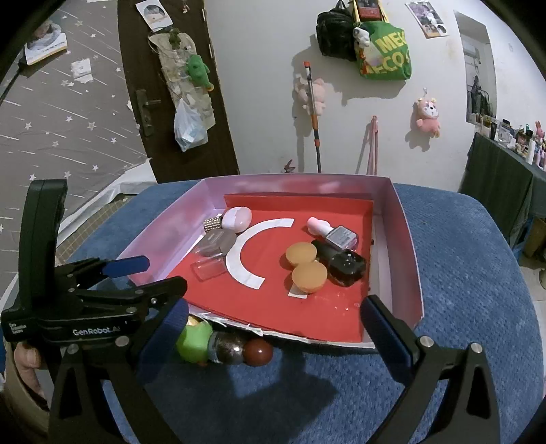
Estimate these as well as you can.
Measured from the camera, the farther of the spot at (250, 81) and the spot at (198, 391) is the spot at (250, 81).
Seen from the camera, the spot at (113, 244) lies at a depth of 37.8 cm.
Along the camera's viewing axis, the spot at (245, 149) is 155.6 cm out.
Between the spot at (198, 391) and the spot at (250, 81), the distance is 160.0 cm.
The spot at (427, 241) sits 24.2 cm from the camera.
